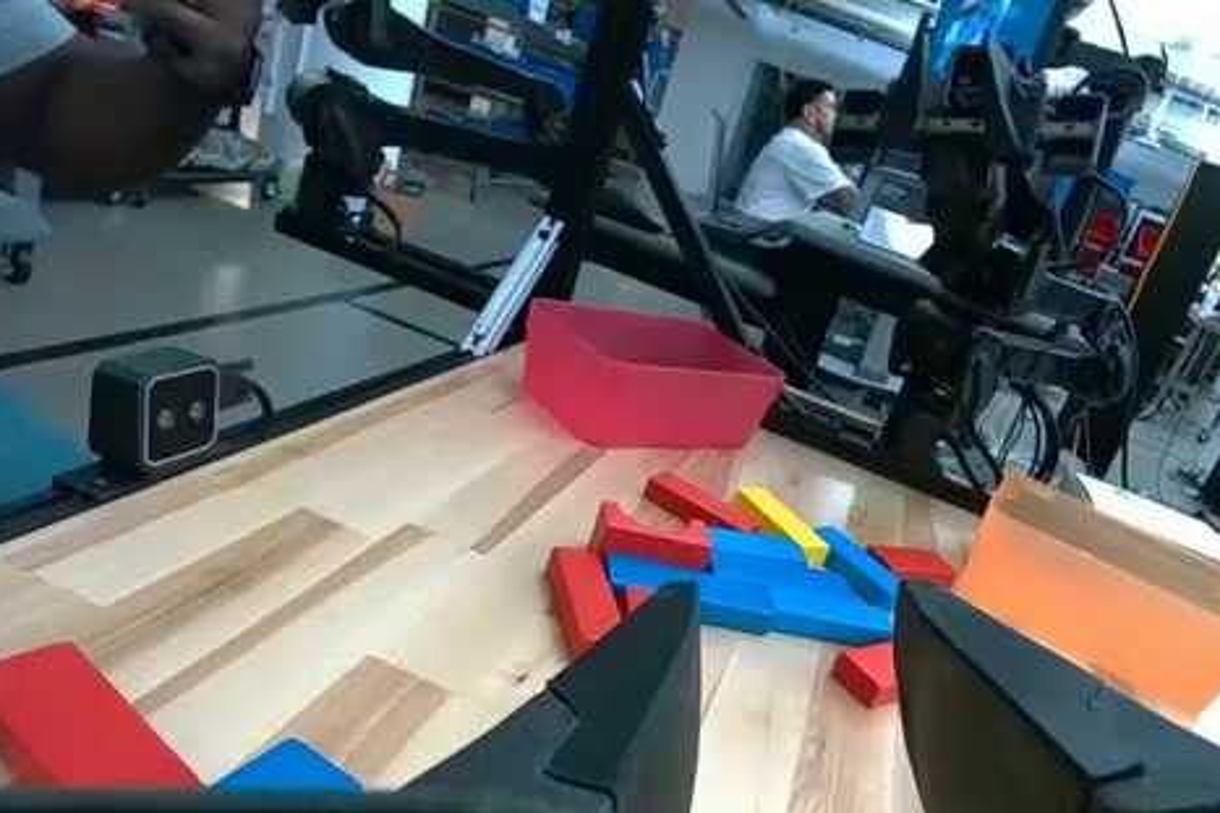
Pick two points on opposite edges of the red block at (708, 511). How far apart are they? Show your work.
True size ~ 7.5 cm
Edge pixels: (649, 481), (752, 533)
Size in the image = sqrt((752 - 649)**2 + (533 - 481)**2) = 115 px
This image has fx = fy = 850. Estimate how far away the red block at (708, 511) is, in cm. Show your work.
Distance = focal length * true size / size in the image = 850 * 7.5 / 115 = 55.4 cm
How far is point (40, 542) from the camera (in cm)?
32.8
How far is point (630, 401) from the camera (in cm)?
59.9
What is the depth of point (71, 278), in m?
2.444
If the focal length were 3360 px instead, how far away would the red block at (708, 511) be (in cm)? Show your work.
Distance = focal length * true size / size in the image = 3360 * 7.5 / 115 = 219.1 cm
